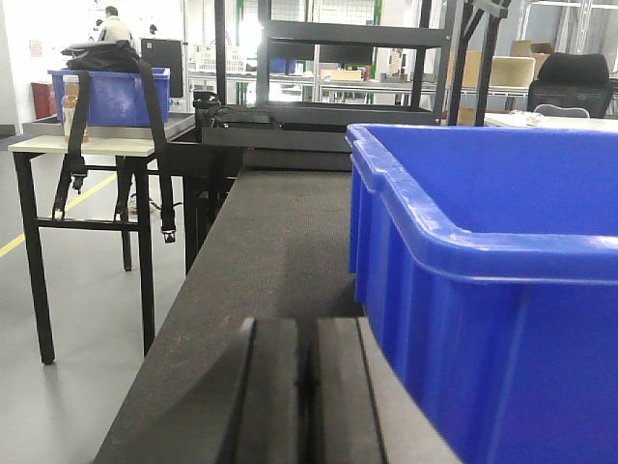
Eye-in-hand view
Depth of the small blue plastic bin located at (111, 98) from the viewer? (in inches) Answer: Roughly 59.4 inches from the viewpoint.
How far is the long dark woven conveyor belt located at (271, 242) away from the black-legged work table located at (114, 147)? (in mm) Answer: I'd say 935 millimeters.
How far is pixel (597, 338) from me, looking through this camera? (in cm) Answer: The camera is 20.7 centimeters from pixel (597, 338).
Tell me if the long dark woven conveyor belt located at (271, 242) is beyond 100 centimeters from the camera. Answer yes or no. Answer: no
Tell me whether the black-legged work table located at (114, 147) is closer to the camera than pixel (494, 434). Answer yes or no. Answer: no
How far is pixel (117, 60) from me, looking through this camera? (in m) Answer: Pixel (117, 60) sits about 1.483 meters away.
